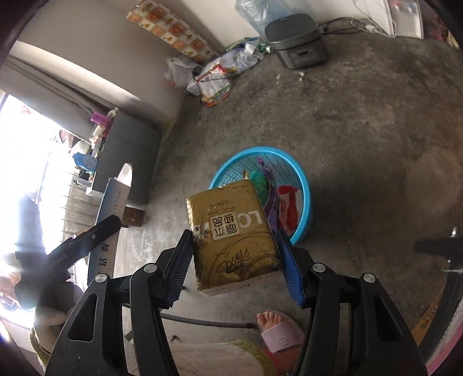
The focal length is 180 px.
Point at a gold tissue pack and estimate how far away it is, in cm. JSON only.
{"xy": [231, 231], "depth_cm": 10.5}
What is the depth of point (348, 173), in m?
0.419
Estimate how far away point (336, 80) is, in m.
0.492
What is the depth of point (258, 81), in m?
0.736
